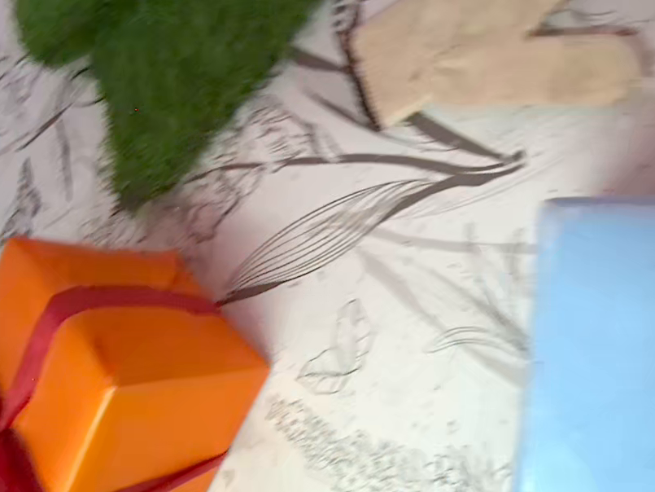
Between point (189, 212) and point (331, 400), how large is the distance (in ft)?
0.614

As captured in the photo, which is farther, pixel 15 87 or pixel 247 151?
pixel 15 87

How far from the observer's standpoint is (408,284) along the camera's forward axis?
321mm

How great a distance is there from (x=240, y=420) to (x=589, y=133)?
27.9cm

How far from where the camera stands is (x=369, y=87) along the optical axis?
1.104 feet

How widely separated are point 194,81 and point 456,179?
8.98 inches

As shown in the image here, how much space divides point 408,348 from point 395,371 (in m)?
0.015

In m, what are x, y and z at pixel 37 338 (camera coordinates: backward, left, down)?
(-0.336, 0.157, 0.049)

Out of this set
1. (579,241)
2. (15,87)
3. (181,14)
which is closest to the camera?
(579,241)

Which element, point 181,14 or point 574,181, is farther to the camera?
point 181,14

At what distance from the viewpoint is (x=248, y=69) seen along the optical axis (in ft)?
1.338

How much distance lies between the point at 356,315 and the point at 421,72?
5.57 inches

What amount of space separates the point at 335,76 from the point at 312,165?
5.6cm

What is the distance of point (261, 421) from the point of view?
1.252 feet

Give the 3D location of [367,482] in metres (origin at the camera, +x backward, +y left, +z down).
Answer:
(-0.325, -0.026, 0.132)

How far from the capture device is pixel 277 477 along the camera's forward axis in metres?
0.368

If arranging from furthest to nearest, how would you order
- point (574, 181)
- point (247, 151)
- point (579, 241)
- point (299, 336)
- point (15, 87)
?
1. point (15, 87)
2. point (247, 151)
3. point (299, 336)
4. point (574, 181)
5. point (579, 241)

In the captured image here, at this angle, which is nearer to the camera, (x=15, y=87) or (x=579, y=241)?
(x=579, y=241)

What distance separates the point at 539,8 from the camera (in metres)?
0.276

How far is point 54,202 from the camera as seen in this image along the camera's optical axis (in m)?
0.572

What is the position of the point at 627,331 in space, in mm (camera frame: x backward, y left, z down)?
(-173, -104, 28)

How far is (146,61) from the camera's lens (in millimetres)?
478

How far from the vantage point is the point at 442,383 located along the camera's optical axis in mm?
301
